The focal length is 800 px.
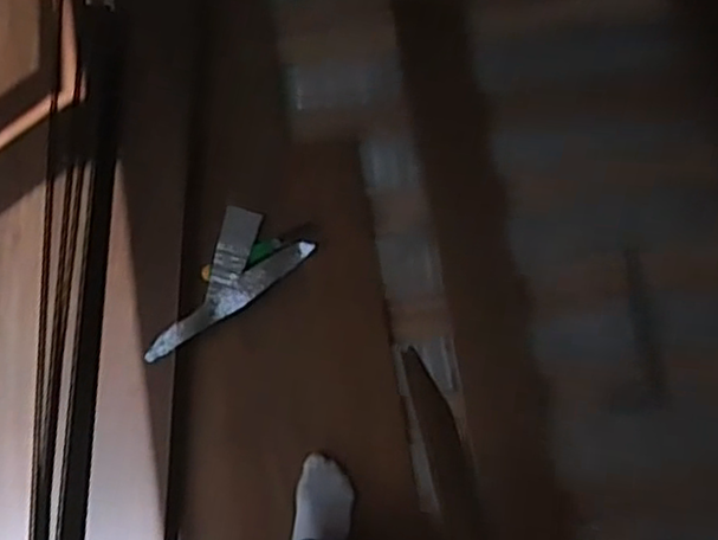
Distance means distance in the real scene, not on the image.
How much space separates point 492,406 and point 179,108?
29.09 inches

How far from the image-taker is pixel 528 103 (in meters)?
1.465

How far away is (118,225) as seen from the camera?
1.343m

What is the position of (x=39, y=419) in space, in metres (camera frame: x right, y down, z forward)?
(-0.489, 0.227, 1.186)

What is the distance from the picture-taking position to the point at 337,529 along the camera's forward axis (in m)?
1.328

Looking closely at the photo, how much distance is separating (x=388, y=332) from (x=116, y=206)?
20.36 inches

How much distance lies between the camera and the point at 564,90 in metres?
1.487

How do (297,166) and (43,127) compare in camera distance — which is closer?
(43,127)

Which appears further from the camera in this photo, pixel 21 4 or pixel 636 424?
pixel 636 424

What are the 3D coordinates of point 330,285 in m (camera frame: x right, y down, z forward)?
(-0.055, 0.026, 1.409)

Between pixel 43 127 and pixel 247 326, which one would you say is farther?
pixel 247 326

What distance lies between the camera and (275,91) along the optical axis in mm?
1454

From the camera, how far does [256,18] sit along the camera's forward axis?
1466mm

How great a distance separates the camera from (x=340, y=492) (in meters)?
1.344

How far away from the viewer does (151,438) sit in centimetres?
129.3

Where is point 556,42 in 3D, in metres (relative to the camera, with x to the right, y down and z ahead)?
(0.349, -0.413, 1.487)

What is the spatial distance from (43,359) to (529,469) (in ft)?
2.673

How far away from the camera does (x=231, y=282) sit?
54.25 inches

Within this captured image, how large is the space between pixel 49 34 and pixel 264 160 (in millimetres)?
424

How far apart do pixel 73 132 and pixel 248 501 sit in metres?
0.672

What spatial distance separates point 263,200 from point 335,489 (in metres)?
0.507
